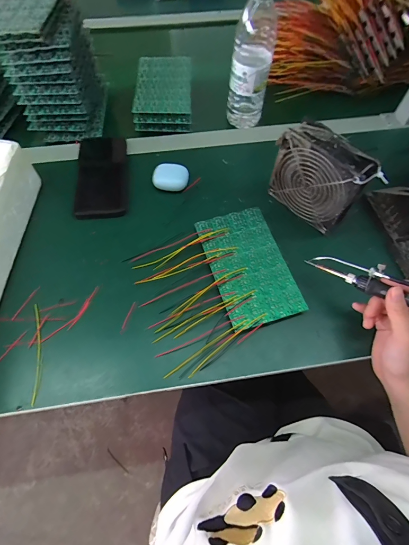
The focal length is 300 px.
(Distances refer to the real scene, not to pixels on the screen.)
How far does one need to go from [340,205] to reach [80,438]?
1058 mm

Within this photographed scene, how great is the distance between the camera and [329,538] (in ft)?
0.656

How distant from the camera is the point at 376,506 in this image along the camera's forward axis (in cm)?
21.0

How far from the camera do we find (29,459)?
96.6 centimetres

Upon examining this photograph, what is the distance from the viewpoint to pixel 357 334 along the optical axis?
396mm

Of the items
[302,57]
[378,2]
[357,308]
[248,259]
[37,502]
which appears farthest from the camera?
[37,502]

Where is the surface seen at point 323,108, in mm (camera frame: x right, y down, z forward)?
(274, -379, 691)

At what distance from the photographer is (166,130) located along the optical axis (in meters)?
0.557

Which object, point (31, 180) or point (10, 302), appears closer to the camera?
point (10, 302)

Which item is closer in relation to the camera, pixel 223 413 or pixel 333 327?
pixel 333 327

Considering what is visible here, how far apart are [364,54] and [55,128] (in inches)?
22.64

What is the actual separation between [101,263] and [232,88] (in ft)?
1.250

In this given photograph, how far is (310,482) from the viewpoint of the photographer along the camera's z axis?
0.250 meters

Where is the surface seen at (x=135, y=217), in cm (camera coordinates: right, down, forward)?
(-10.5, -8.5, 46.0)

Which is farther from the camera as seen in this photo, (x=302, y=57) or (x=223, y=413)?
(x=302, y=57)

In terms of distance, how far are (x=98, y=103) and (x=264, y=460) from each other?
660mm

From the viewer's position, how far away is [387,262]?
17.23 inches

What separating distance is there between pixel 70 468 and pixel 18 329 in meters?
0.810

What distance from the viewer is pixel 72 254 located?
441 millimetres

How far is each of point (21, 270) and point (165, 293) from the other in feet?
0.680

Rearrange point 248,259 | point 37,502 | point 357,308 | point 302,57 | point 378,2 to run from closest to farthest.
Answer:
point 357,308 < point 248,259 < point 378,2 < point 302,57 < point 37,502

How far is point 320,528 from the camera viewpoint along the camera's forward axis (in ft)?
0.680

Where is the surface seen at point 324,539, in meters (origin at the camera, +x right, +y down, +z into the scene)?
(0.080, 0.178, 0.200)
